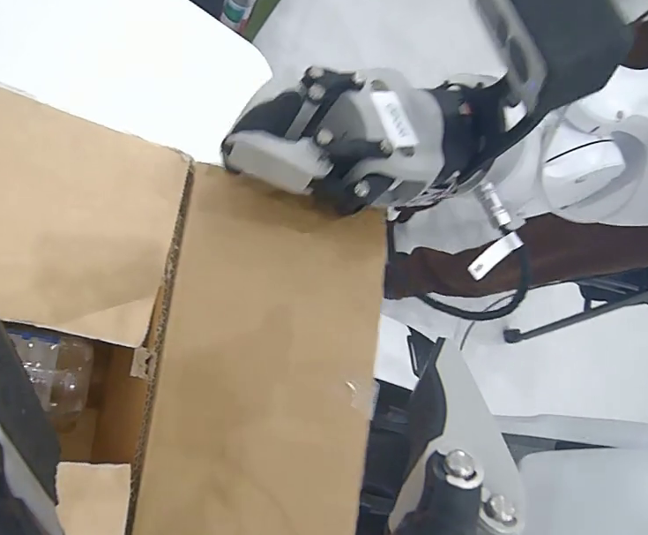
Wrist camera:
camera-to-point column 598, row 399 distance (cm) = 190.3
camera range to point column 419, row 109 (cm) = 26.4
Euclidean point column 340, row 254–point column 80, row 409 (cm) = 22.9
more distant of point column 262, row 305 / point column 80, row 409 = point column 80, row 409
point column 340, row 254 z-depth (cm) = 26.7
lens-to-point column 142, row 181 distance (cm) = 23.8
Euclidean distance point column 598, row 399 to point column 262, row 305 (cm) = 208.5
